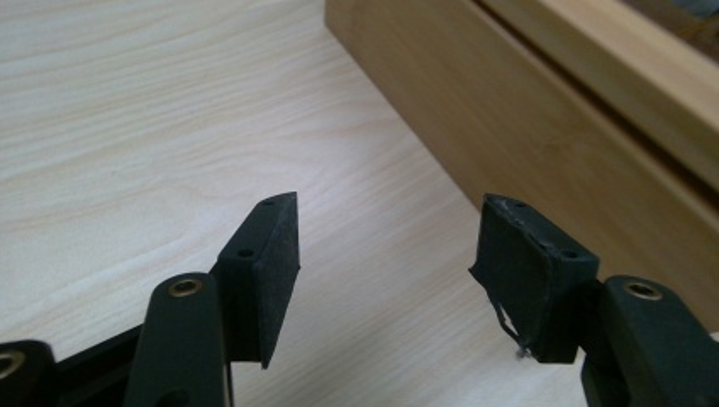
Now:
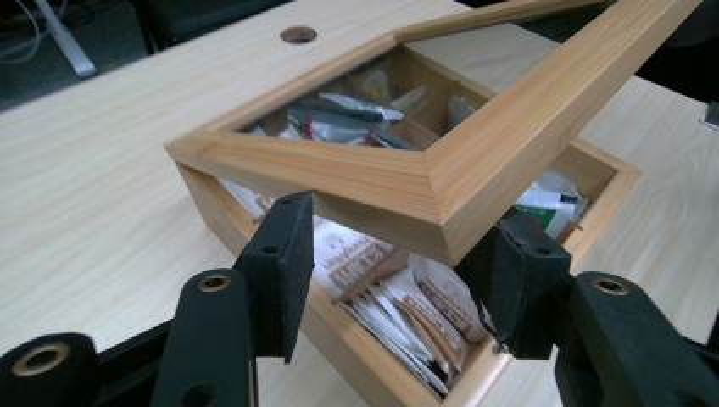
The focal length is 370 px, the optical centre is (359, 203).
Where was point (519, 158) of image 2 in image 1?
moved
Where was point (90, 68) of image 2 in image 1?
out of view
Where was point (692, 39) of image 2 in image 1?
moved
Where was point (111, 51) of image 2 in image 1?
out of view
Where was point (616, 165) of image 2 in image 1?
out of view
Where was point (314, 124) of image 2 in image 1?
out of view
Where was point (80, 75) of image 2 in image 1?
out of view
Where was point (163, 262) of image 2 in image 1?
[268, 50]
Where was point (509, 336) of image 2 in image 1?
on the gripper
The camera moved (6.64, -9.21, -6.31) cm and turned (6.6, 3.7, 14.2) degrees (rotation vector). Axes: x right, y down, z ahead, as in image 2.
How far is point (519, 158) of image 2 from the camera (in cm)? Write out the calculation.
In image 1: it moved, so can't triangulate
Depth ≈ 8.2 cm
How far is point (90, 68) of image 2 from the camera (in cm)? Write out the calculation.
In image 1: out of view, so can't triangulate
Depth ≈ 145.8 cm
